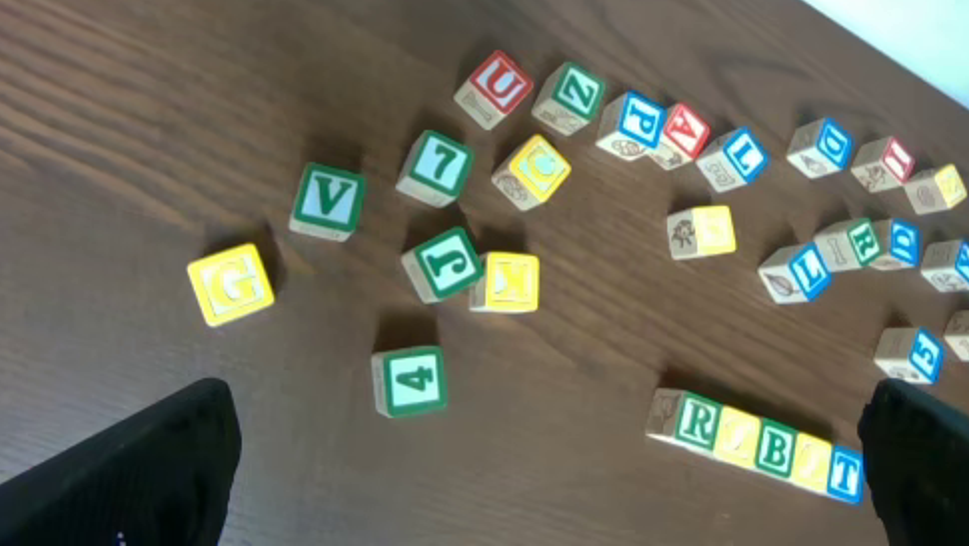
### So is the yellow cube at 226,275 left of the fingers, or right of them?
left

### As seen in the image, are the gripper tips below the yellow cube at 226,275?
yes

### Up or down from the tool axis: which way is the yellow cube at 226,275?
down

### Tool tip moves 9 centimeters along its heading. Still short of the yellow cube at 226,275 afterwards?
yes

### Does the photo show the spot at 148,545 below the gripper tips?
yes

